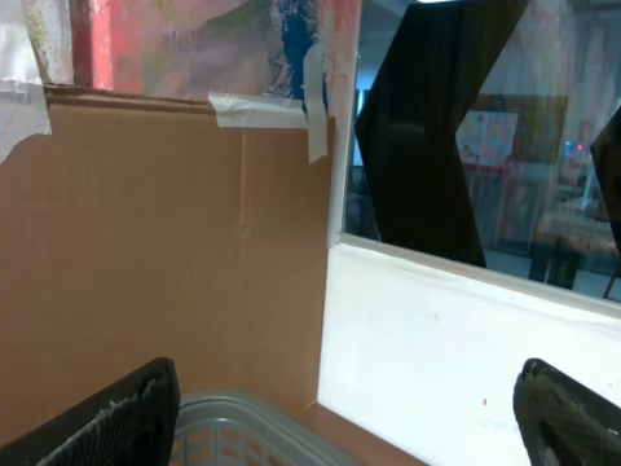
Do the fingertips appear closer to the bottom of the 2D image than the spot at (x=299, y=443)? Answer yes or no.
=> No.
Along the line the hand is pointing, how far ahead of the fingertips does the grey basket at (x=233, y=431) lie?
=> Approx. 25.7 cm.
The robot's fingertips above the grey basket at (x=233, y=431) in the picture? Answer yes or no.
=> Yes.
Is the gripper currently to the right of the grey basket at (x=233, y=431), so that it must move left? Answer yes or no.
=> Yes.
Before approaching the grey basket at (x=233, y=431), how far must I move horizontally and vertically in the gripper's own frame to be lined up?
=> Left 12.6 cm; down 34.1 cm.
